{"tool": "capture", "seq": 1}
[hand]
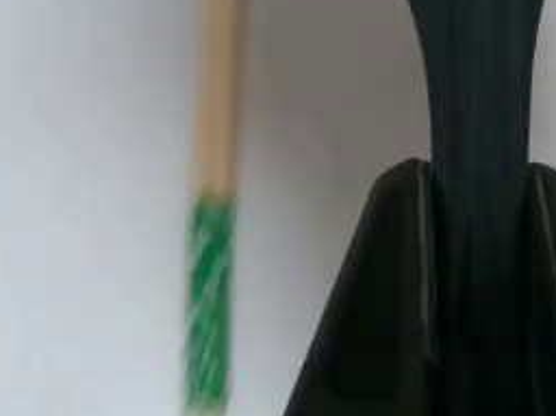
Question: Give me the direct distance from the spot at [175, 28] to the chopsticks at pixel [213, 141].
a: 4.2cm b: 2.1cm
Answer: a

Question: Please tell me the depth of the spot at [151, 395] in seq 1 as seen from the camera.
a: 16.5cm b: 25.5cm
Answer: b

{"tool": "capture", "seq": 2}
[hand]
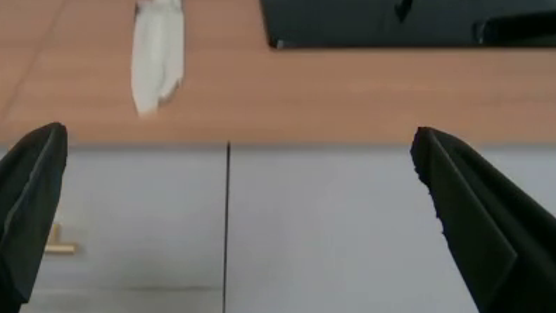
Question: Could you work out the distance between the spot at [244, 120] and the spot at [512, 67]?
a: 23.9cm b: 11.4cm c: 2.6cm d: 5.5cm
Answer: a

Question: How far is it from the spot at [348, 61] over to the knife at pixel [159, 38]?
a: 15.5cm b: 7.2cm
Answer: a

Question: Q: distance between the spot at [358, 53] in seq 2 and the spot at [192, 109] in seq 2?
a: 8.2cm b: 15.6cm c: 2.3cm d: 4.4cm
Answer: b

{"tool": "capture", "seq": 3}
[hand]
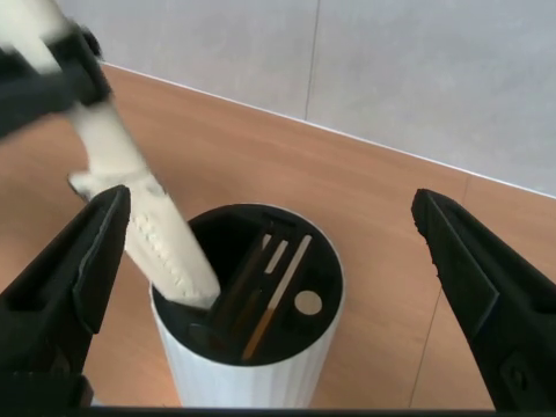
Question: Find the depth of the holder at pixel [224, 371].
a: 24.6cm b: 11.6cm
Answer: a

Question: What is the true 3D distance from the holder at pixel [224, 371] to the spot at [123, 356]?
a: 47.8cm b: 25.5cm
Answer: b

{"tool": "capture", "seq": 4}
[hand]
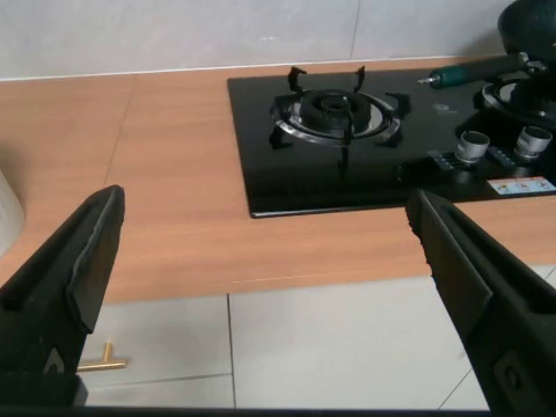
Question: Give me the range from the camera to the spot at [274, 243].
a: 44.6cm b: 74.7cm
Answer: a

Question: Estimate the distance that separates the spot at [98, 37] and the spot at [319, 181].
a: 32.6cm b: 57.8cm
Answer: b

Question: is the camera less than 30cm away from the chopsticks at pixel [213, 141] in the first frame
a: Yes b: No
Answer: a

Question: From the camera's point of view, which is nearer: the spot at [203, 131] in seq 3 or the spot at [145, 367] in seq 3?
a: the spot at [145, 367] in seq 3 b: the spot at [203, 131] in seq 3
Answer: a

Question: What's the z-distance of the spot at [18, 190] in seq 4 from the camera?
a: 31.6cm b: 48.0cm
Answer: b

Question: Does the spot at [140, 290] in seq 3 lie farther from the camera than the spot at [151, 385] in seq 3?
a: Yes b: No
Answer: a

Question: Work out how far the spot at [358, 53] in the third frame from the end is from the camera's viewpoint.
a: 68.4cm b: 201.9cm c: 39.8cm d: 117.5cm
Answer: c

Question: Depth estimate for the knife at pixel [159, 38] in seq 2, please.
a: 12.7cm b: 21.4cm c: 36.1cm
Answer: c

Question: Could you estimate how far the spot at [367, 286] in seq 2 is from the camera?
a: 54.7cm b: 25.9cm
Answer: a

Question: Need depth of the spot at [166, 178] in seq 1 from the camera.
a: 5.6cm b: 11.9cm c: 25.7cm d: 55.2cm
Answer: c

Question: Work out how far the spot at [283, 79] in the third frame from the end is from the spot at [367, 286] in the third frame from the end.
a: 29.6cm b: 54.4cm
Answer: a

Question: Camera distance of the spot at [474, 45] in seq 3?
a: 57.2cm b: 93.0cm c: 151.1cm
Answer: a

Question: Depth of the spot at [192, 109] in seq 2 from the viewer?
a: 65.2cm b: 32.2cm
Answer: b

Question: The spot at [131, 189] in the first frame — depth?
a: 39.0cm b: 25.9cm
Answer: b

